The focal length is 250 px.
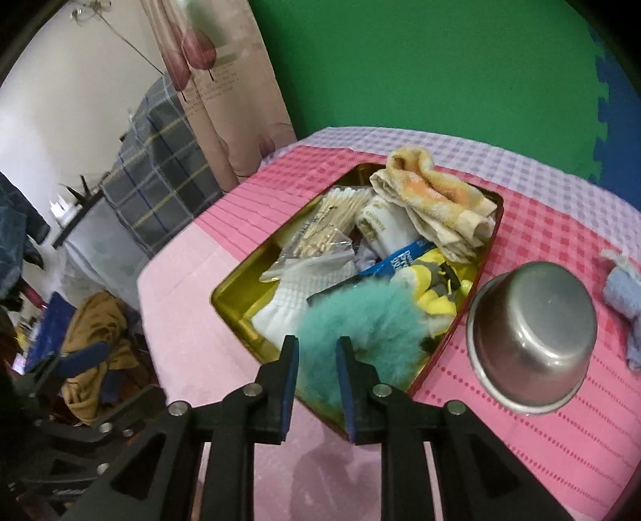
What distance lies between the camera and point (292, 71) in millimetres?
507

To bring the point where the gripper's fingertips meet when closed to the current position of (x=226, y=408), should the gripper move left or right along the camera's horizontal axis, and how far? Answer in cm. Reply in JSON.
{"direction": "left", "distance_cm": 2.9}

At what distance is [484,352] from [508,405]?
1.78 inches

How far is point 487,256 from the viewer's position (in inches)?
5.65

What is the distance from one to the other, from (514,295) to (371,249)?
4.90 inches

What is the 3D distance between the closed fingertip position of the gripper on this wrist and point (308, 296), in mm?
56

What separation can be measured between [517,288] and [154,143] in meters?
0.972

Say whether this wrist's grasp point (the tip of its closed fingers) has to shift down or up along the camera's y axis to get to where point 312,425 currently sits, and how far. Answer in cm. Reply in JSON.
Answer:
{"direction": "down", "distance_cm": 7.2}

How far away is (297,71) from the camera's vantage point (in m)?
0.497

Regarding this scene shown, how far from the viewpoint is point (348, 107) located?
49.7cm

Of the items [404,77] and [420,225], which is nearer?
[420,225]

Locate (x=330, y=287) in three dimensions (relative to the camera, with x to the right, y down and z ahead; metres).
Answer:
(0.011, 0.009, 0.183)

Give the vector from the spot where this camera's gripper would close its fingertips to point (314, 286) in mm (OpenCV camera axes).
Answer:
(-2, -28, 53)

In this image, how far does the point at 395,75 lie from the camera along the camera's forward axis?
351mm

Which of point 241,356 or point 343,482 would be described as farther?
point 241,356

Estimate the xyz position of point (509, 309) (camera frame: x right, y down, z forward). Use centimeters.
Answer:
(12.7, 2.2, 12.3)

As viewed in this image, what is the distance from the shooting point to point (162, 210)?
721mm

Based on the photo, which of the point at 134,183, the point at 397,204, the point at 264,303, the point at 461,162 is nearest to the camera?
the point at 397,204

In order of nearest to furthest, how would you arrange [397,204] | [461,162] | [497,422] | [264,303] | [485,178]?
[497,422]
[397,204]
[264,303]
[485,178]
[461,162]

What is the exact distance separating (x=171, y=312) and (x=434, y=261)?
31.1 cm

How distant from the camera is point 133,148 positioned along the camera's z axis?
609 millimetres

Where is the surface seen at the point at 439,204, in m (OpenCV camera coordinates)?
(0.089, -0.051, 0.155)

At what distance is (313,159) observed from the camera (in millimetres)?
449

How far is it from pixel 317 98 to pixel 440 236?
600 millimetres

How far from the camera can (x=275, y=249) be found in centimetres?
23.7

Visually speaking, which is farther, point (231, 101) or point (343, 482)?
point (231, 101)

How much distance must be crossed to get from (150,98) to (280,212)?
857mm
